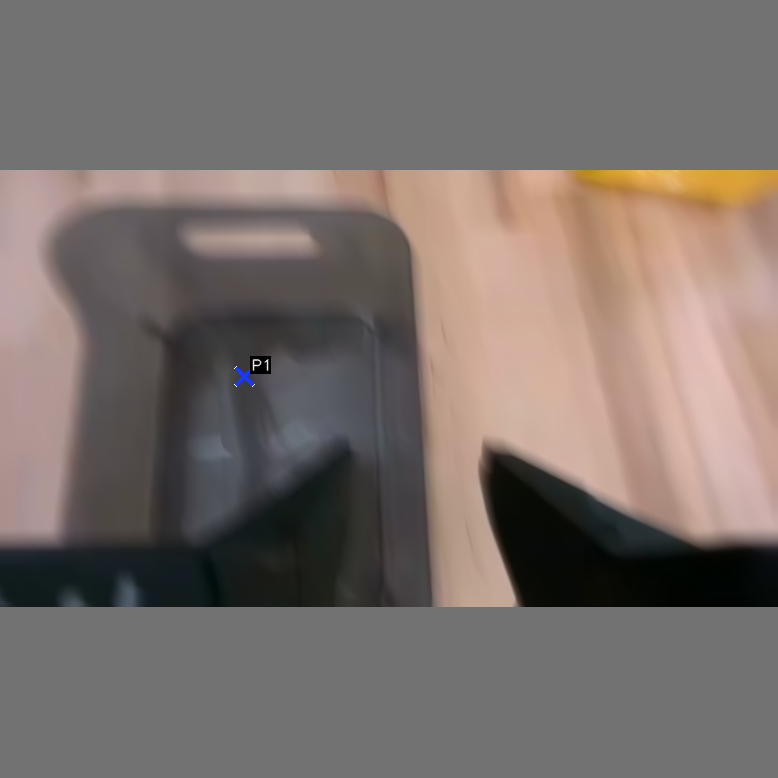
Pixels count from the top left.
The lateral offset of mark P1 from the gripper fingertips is 9.4 cm left.
